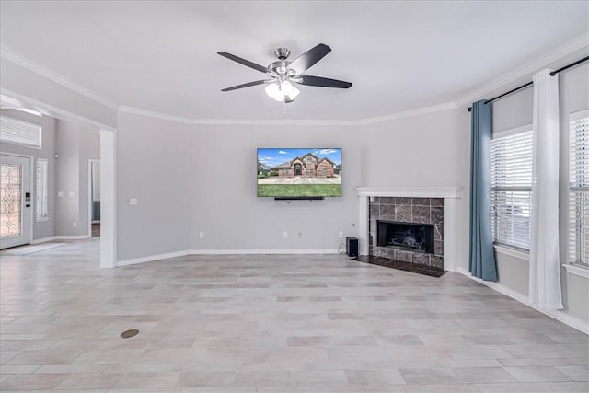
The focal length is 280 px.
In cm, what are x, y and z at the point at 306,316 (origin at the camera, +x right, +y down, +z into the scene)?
(12, 127, 302)

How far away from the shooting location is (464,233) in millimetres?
4504

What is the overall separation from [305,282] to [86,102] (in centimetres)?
415

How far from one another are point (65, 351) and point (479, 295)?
444 cm

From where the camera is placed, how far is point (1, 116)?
245 inches

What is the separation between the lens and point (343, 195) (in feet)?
19.1

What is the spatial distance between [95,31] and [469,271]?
5296 millimetres

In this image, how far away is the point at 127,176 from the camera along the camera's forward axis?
500 centimetres

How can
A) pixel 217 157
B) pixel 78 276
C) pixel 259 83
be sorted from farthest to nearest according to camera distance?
pixel 217 157 > pixel 78 276 > pixel 259 83

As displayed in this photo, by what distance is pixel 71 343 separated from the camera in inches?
98.0

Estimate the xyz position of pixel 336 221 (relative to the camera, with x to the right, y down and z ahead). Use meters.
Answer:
(0.86, 0.51, 5.82)

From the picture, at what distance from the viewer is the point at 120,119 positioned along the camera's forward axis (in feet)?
16.2

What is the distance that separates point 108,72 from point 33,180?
5.59m

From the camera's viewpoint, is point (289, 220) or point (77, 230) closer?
point (289, 220)

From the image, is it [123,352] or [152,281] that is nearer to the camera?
[123,352]

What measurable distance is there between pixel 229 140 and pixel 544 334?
5.37 m

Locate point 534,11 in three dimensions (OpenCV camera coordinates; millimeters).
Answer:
(1927, -1487, 2285)

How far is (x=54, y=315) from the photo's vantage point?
3.05 m

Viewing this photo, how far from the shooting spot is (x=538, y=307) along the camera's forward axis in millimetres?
3121

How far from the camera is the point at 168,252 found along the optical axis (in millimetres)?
5508

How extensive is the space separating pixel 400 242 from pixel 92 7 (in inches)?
213

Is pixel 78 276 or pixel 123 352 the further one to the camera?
pixel 78 276

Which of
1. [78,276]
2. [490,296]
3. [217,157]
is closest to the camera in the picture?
[490,296]
